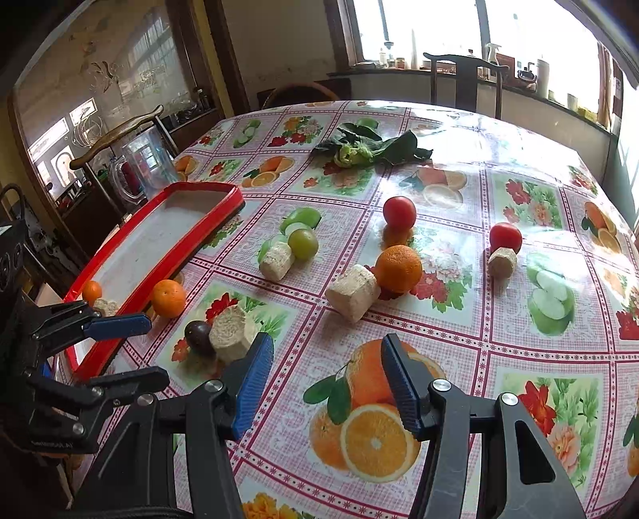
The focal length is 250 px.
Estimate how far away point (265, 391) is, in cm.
14.5
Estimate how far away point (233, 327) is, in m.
0.149
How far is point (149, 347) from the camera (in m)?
0.178
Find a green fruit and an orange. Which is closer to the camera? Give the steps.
Green fruit: pixel (302, 242), depth ≈ 20.2 cm
Orange: pixel (398, 267), depth ≈ 16.1 cm
Compare the depths: 16.1 < 20.2
Answer: orange
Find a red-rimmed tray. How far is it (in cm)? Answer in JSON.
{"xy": [167, 231], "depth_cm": 29.9}
